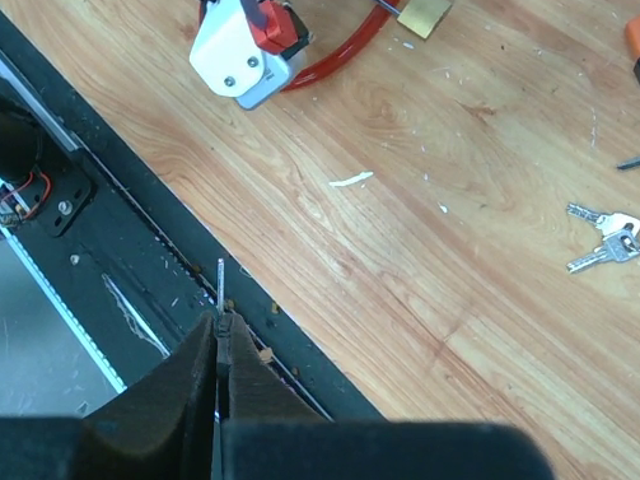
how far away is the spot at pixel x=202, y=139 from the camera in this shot 47 centimeters, roughly.
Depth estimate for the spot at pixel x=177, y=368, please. The spot at pixel x=177, y=368 sits about 10 centimeters away.
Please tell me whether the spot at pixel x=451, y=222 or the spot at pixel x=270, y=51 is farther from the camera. The farther one is the spot at pixel x=451, y=222.
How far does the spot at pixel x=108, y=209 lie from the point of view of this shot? About 50 centimeters.
